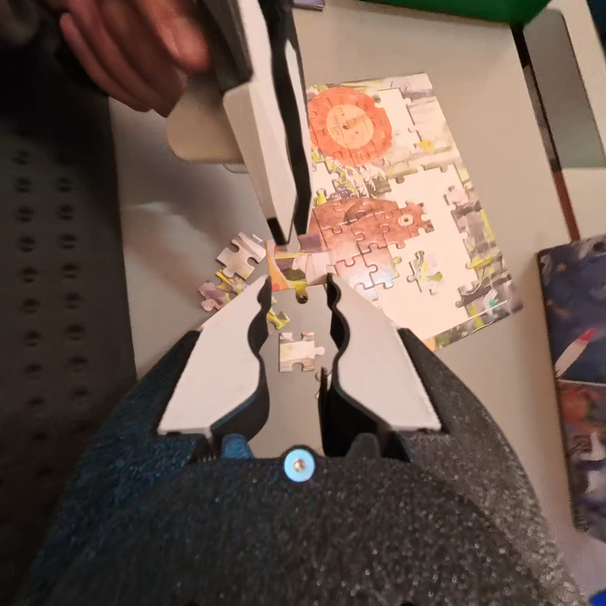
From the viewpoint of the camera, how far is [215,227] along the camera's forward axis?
22.6 centimetres

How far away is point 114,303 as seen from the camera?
187 millimetres

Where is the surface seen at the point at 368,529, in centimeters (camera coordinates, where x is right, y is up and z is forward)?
(1.1, -3.8, 4.3)

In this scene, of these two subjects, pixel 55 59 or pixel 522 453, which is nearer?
pixel 55 59

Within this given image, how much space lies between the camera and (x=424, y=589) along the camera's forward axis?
38mm

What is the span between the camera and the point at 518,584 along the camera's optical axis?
0.04 metres

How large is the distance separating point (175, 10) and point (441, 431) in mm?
168

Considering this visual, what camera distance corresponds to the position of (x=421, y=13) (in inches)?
12.55

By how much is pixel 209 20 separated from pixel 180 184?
152mm

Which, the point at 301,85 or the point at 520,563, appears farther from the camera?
the point at 301,85

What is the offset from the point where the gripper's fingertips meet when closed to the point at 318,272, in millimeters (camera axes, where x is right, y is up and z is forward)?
(10, 3, 2)

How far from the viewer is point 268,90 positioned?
0.344ft

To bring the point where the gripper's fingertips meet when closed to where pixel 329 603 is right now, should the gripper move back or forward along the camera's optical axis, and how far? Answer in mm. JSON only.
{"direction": "back", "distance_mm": 116}

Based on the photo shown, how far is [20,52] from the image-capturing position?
0.19m

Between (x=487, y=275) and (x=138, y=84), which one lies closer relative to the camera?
(x=138, y=84)

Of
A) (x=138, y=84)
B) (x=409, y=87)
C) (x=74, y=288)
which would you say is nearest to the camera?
(x=138, y=84)

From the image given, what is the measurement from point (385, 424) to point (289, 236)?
0.332ft

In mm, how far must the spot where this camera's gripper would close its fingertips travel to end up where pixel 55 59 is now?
258

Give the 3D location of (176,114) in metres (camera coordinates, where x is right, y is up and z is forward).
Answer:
(-0.060, 0.090, 0.121)

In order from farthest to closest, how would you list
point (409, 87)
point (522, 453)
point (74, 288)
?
point (409, 87) → point (522, 453) → point (74, 288)

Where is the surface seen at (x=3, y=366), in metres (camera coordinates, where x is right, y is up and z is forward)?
(-0.190, -0.040, 0.161)

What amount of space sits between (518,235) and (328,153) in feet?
0.81

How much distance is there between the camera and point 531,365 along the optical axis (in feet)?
0.93

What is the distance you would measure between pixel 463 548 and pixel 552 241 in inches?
16.16

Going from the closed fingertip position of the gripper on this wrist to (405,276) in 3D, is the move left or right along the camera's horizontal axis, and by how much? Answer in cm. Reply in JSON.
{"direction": "right", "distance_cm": 10.6}

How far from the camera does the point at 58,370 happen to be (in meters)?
0.17

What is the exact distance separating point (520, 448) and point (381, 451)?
307 millimetres
